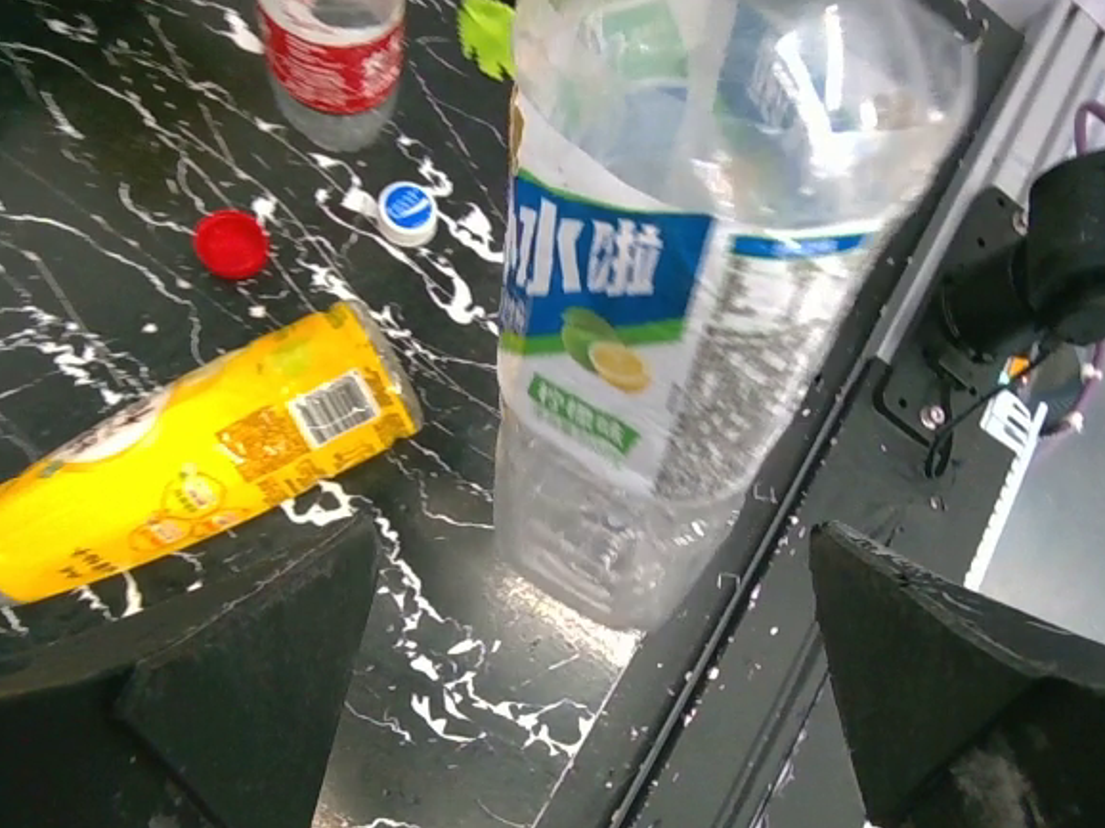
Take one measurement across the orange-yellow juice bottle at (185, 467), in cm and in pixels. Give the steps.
Physical size ≈ 6.1 cm
Edges: (150, 397), (217, 532)
Apparent size = √((217 − 150)² + (532 − 397)²) = 151 px
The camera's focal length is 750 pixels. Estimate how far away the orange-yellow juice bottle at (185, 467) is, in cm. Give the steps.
Depth = focal length × physical size ÷ apparent size = 750 × 6.1 ÷ 151 = 30.3 cm
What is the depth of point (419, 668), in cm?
36.1
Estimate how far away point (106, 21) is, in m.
0.376
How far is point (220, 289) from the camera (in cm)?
36.8
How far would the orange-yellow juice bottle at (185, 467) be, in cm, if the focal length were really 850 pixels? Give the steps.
Depth = focal length × physical size ÷ apparent size = 850 × 6.1 ÷ 151 = 34.3 cm
